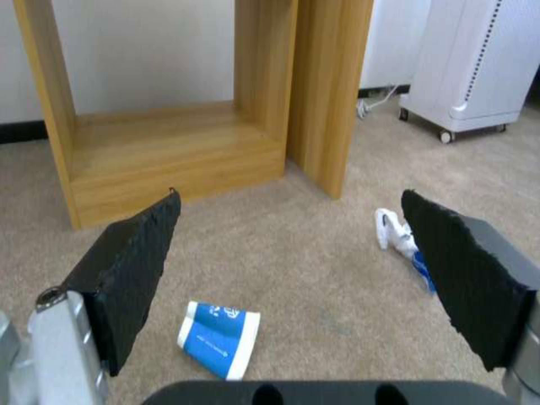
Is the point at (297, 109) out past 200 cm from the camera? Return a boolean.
false
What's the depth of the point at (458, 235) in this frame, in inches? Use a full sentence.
From the lens, the point at (458, 235) is about 3.5 in away.
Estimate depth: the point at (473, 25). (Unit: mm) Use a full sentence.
Looking through the camera, the point at (473, 25) is about 1081 mm away.
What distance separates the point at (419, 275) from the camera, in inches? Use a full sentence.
The depth of the point at (419, 275) is 24.5 in.
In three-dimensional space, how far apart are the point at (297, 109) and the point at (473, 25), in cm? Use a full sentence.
From the point at (297, 109) to the point at (473, 25) it is 80.2 cm.
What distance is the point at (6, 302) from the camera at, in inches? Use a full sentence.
In camera coordinates, the point at (6, 302) has a depth of 19.3 in.
